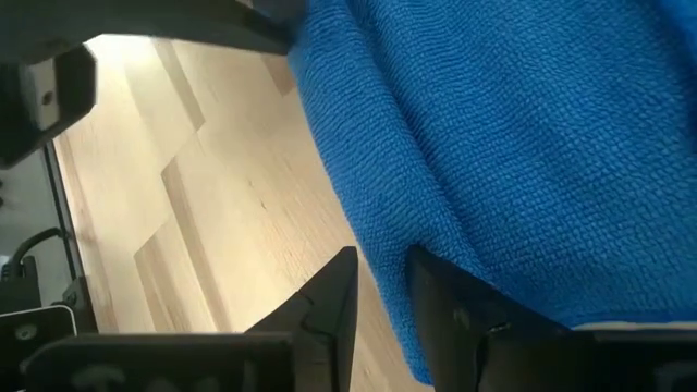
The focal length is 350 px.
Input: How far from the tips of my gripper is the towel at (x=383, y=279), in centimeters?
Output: 0.7
